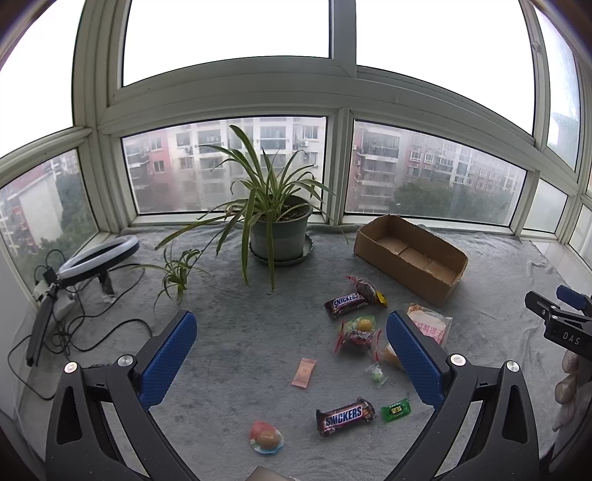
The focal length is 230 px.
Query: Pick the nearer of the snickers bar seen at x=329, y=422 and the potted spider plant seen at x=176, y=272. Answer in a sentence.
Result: That would be the snickers bar.
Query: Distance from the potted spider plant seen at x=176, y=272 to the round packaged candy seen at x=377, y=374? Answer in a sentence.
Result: They're about 39.8cm apart.
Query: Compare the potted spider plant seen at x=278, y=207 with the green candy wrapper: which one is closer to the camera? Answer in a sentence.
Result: The green candy wrapper sits closer.
